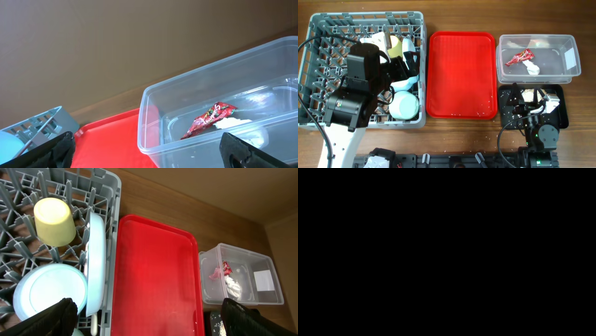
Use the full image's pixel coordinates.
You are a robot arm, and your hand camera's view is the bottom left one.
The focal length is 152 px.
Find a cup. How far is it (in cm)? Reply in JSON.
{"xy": [55, 221], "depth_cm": 26.5}
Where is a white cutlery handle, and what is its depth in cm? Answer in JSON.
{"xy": [94, 324], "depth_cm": 31.0}
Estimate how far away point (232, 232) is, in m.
0.72
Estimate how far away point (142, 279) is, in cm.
43.0
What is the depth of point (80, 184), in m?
0.40
